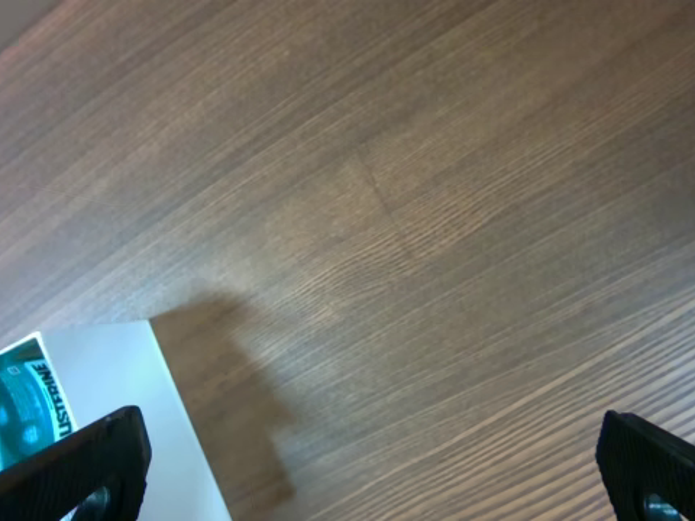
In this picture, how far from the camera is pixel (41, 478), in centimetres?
Approximately 6.7 cm.
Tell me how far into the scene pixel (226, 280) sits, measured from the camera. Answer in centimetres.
Approximately 39.3 cm.
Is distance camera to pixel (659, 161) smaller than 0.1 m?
Nope.
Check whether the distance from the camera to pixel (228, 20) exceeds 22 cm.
Yep.
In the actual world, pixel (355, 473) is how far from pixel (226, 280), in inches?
Approximately 7.2 in.
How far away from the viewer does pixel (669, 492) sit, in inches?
Approximately 2.8 in.
